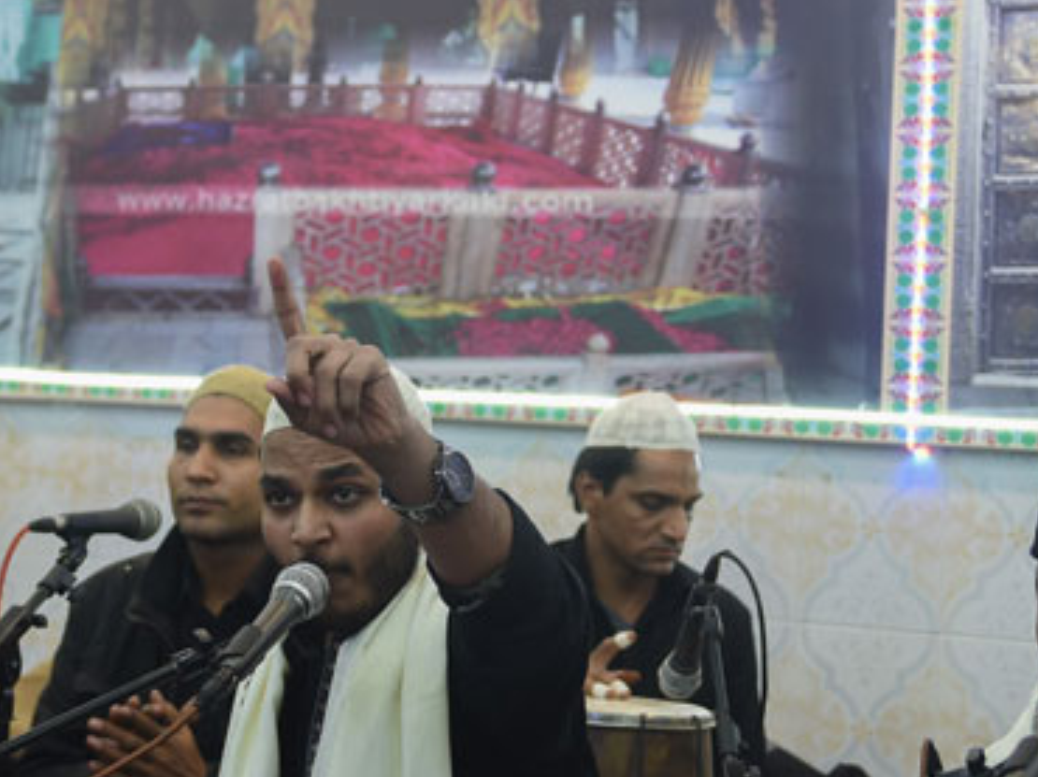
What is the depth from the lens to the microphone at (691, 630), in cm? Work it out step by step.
Edge pixels: (708, 568), (660, 697)
Actual size across the line of sight: about 21.9 cm
Size in pixels = sqrt((708 - 660)^2 + (697 - 568)^2) = 138 px
Focal length: about 2270 px
Depth = focal length * actual size / size in pixels = 2270 * 21.9 / 138 = 360.2 cm
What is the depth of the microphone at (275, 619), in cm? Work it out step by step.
Edge pixels: (317, 566), (231, 685)
Actual size across the line of sight: about 16.4 cm
Size in pixels = sqrt((317 - 231)^2 + (685 - 566)^2) = 147 px
Depth = focal length * actual size / size in pixels = 2270 * 16.4 / 147 = 253.3 cm
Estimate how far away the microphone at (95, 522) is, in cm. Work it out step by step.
Edge pixels: (31, 522), (163, 524)
Actual size across the line of sight: about 20.1 cm
Size in pixels = sqrt((163 - 31)^2 + (524 - 522)^2) = 132 px
Depth = focal length * actual size / size in pixels = 2270 * 20.1 / 132 = 345.7 cm
